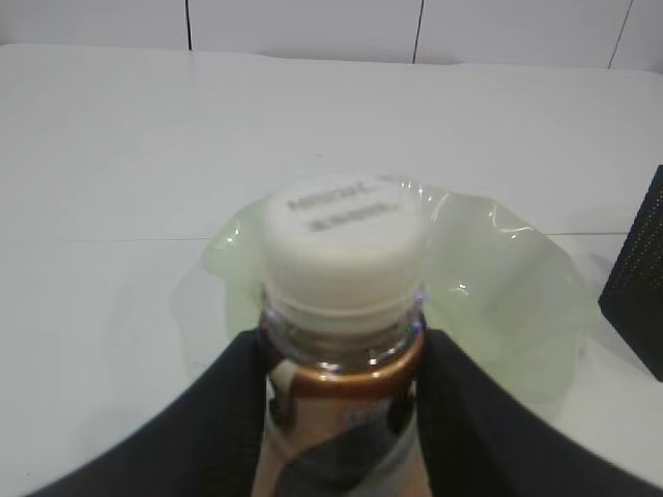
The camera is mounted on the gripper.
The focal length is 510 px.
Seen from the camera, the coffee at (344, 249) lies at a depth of 8.3cm.
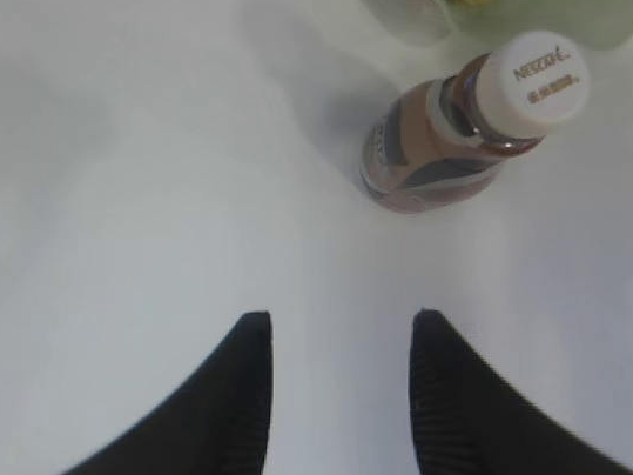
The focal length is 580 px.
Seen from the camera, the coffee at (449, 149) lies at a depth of 22.4cm.
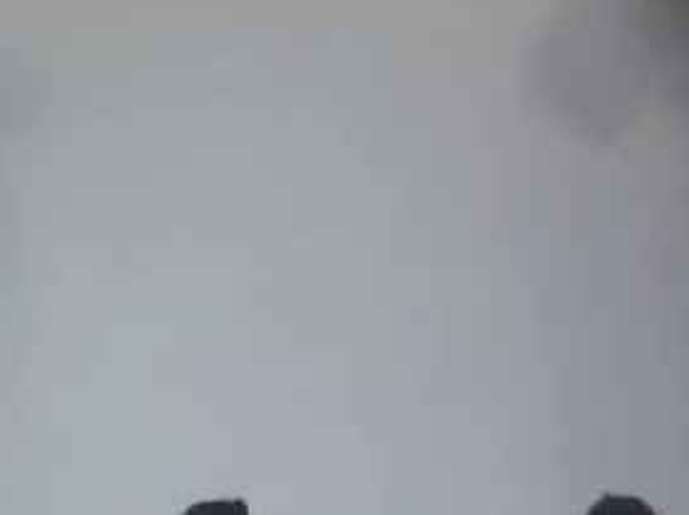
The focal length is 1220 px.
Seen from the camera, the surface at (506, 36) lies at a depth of 39.5cm.
